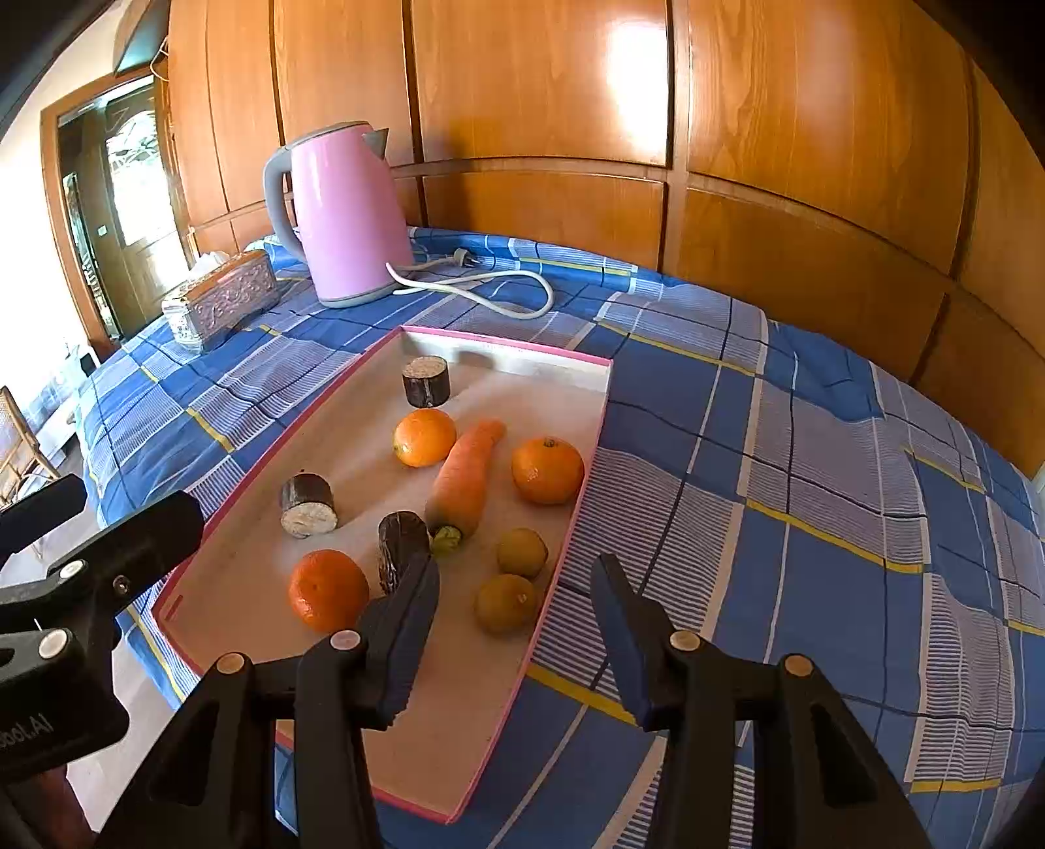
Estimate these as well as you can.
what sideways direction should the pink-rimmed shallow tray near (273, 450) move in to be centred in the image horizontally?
right
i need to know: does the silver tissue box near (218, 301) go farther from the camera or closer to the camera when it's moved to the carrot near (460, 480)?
closer
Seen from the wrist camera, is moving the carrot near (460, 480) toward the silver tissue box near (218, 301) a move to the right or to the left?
left
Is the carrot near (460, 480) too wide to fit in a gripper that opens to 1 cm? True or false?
true
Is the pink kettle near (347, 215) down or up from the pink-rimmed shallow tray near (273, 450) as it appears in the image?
up
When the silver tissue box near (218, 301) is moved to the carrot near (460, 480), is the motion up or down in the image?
down
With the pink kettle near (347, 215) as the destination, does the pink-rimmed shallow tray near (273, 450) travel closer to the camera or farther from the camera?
farther
